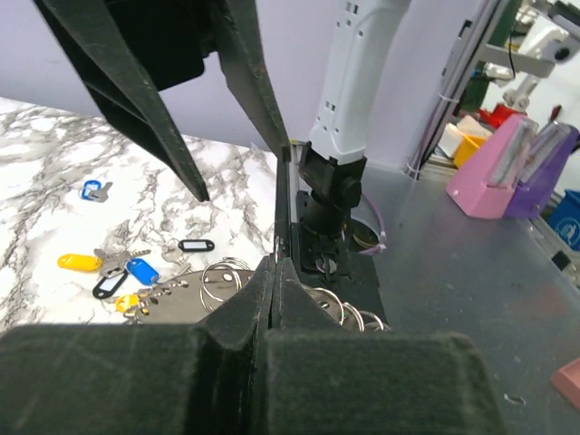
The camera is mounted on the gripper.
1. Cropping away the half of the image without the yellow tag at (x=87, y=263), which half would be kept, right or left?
left
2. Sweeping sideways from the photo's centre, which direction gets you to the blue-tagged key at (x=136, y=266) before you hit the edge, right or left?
left
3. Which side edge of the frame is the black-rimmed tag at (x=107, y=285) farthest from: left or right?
right
